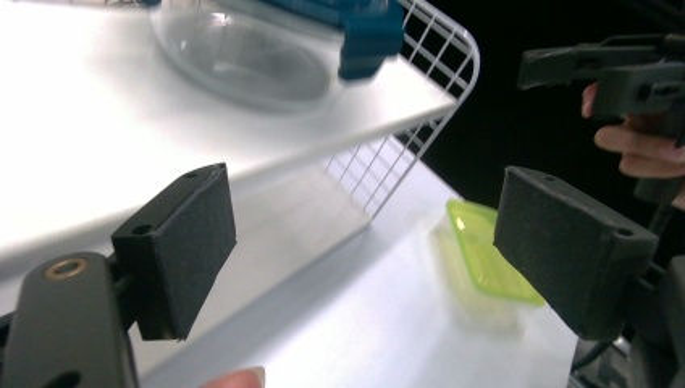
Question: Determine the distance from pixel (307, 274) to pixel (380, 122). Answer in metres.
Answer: Roughly 0.202 m.

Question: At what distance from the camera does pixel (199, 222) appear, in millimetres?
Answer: Roughly 83 mm.

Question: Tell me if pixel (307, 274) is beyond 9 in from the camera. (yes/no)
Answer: Yes.

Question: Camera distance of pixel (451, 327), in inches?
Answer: Roughly 16.4 in.

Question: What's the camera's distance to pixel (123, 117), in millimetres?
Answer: Roughly 159 mm.

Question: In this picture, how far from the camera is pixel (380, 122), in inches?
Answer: Roughly 10.0 in.

